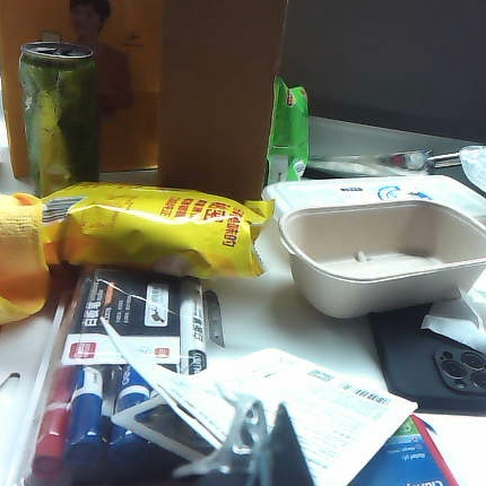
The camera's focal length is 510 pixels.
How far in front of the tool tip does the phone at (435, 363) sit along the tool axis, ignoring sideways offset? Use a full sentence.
Projected onto the approach axis, the distance from the fingertips to the phone at (435, 363) comes to 7.8 inches.

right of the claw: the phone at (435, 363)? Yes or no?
Yes.

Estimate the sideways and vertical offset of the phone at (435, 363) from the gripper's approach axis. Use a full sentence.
Aligning the claw with the phone at (435, 363) in the tool frame takes 3.6 inches right and 7.1 inches down.

